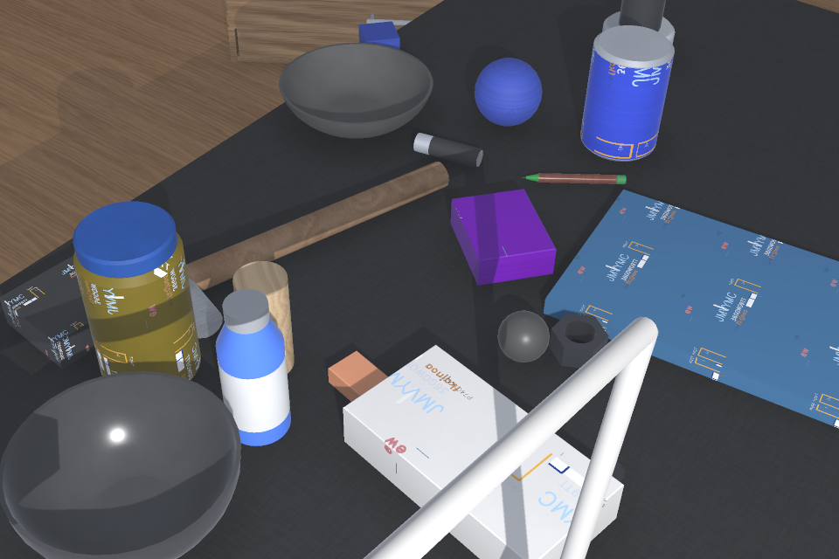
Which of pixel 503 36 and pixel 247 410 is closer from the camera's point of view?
pixel 247 410

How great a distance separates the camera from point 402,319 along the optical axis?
0.876 metres

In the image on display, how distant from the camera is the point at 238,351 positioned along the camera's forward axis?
0.718 meters

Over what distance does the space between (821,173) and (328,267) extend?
486 millimetres

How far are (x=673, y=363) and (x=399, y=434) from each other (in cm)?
24.1

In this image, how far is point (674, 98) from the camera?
113.3 cm

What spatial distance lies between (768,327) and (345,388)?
1.105 feet

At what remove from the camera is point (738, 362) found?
0.826m

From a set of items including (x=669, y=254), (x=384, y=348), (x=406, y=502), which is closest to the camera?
(x=406, y=502)

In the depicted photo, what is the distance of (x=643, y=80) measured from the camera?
3.221 feet

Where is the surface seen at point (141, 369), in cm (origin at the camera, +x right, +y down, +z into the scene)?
(-20.0, 6.5, 77.8)

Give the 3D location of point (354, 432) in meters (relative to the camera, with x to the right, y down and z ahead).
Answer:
(-0.046, 0.108, 0.761)

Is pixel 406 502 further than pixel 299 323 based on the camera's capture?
No

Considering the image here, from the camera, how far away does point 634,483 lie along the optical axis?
75.8 cm

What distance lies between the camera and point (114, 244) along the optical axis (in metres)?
0.728

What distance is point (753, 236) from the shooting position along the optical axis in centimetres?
93.9

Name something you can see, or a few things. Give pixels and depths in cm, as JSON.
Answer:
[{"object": "jar", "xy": [136, 290], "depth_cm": 72.9}, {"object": "can", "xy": [626, 92], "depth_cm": 99.0}]

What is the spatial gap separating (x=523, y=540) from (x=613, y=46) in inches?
19.81
